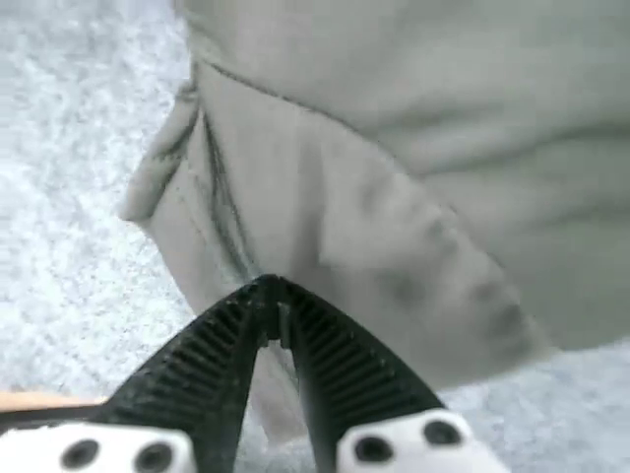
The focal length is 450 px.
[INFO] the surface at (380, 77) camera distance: 11.6 cm
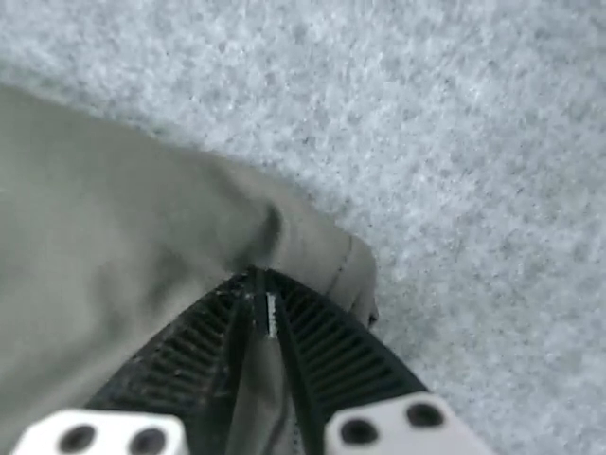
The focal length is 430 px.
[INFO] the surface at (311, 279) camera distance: 11.7 cm
